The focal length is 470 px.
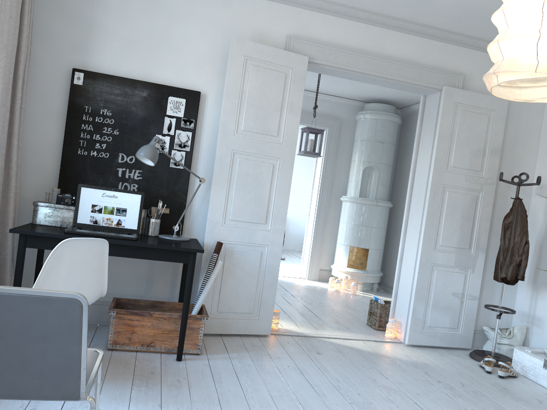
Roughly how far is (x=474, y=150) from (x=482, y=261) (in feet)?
3.38

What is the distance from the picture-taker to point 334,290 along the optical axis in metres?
6.58

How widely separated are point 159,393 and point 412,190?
9.92 feet

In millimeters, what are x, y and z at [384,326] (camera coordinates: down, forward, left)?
(1131, 4726, -1106)

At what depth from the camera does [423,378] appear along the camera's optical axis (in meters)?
3.47

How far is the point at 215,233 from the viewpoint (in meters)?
3.71

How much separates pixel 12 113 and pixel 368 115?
4.86 meters

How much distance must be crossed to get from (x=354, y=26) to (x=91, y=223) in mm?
2687

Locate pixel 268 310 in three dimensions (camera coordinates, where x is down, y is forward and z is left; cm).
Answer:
(81, 393, 4)

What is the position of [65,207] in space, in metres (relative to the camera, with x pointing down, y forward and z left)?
(-0.04, 3.25, 1.42)

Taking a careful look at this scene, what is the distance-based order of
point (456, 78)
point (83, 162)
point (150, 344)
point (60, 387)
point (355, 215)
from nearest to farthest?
point (60, 387) < point (150, 344) < point (83, 162) < point (456, 78) < point (355, 215)

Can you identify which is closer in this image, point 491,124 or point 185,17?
point 185,17

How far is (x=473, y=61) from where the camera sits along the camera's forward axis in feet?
14.2

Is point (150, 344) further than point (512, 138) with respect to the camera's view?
No

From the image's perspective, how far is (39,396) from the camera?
4.75 feet

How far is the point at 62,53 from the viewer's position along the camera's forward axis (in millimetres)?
3529

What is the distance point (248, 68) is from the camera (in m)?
3.71

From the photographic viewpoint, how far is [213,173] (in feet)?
12.0

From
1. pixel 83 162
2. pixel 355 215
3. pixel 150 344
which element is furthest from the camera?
pixel 355 215

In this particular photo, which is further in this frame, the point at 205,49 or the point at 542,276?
the point at 542,276

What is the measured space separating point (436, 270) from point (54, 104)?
3464 mm

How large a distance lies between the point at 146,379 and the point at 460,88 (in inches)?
139

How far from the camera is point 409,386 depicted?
10.7 ft
